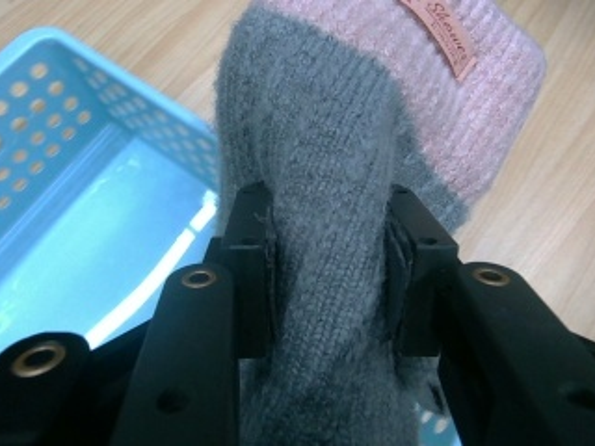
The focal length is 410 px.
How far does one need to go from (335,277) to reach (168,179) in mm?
225

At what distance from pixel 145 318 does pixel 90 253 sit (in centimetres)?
5.9

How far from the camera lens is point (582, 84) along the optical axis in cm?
30.5

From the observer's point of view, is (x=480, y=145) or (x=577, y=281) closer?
(x=480, y=145)

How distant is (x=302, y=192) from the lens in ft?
0.29

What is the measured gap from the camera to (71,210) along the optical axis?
0.28 metres

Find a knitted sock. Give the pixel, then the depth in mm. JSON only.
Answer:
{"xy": [320, 223], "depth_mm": 87}

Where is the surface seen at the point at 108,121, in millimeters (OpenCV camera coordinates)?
(-136, -73, 289)

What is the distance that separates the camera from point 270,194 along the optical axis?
0.10 meters

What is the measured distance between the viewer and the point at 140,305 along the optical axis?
0.26 m

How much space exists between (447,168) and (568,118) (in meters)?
0.26

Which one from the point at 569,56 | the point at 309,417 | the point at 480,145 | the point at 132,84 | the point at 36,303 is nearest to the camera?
the point at 309,417

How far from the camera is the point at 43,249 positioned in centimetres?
26.8

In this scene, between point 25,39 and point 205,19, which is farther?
point 205,19

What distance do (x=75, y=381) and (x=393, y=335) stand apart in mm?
61

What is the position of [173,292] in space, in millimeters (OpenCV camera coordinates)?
(-22, 12, 70)

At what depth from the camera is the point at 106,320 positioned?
9.95 inches

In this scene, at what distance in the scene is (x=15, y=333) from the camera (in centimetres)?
25.0
